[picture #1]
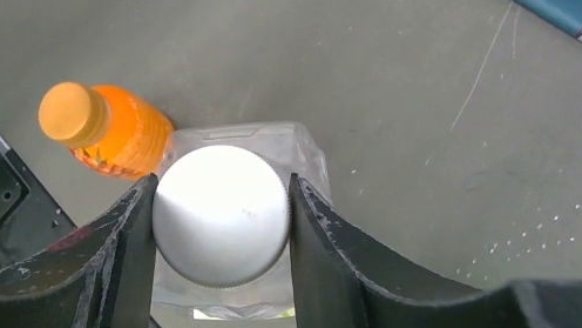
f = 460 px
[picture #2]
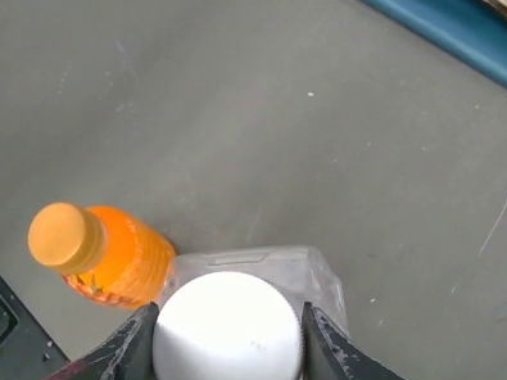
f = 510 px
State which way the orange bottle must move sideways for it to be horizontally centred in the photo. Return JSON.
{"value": "right"}
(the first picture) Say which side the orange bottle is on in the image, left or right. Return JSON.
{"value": "left"}
